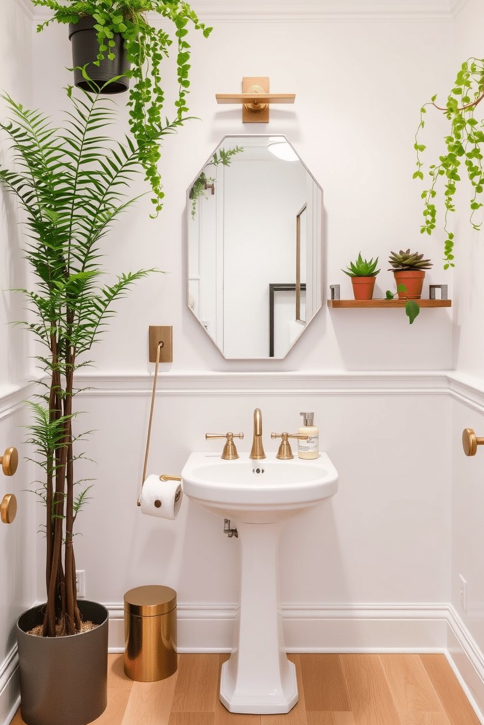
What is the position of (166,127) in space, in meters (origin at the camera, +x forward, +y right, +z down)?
(2.09, -0.24, -0.74)

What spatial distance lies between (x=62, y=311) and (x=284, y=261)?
810mm

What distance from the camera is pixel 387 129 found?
2.38 metres

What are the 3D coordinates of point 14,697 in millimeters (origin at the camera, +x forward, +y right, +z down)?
(2137, -717, 1058)

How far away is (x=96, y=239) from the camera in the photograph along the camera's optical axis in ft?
6.73

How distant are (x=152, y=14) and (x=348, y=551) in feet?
6.75

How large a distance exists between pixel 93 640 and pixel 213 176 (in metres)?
1.58

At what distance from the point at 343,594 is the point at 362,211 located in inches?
55.6

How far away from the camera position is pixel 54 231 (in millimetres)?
2008

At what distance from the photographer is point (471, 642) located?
2.17 meters

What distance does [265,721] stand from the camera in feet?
6.72

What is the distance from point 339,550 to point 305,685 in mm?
470

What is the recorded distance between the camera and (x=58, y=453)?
2.05 meters

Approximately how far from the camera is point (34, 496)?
2.41m

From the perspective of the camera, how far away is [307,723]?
79.9 inches

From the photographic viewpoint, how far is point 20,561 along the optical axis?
2289 millimetres

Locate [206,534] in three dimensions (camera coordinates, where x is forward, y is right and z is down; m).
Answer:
(2.46, -0.13, 0.63)

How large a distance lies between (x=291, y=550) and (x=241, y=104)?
5.36 ft
